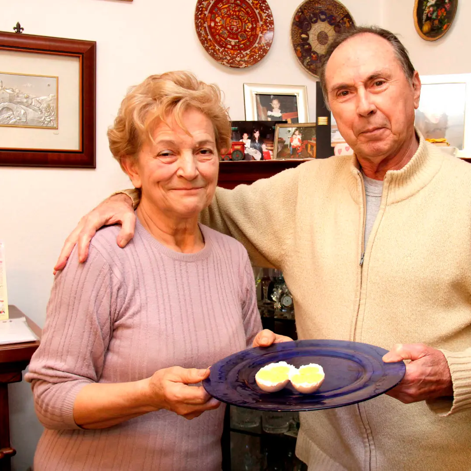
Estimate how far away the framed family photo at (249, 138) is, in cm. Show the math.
Edges: (230, 123), (283, 123)
True size ≈ 24.7 cm
Size in pixels = 283 - 230 = 53 px
Focal length ≈ 550 px
Distance = focal length * true size / size in pixels = 550 * 24.7 / 53 = 256.3 cm
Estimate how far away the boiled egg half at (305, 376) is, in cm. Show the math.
Edges: (289, 377), (324, 377)
True size ≈ 7.6 cm
Size in pixels = 324 - 289 = 35 px
Distance = focal length * true size / size in pixels = 550 * 7.6 / 35 = 119.4 cm
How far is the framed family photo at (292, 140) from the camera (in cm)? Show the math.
Edges: (274, 140), (315, 140)
True size ≈ 19.3 cm
Size in pixels = 315 - 274 = 41 px
Distance = focal length * true size / size in pixels = 550 * 19.3 / 41 = 258.9 cm
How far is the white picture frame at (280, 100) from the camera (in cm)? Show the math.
Edges: (244, 102), (308, 105)
True size ≈ 34.2 cm
Size in pixels = sqrt((308 - 244)^2 + (105 - 102)^2) = 64 px
Distance = focal length * true size / size in pixels = 550 * 34.2 / 64 = 293.9 cm
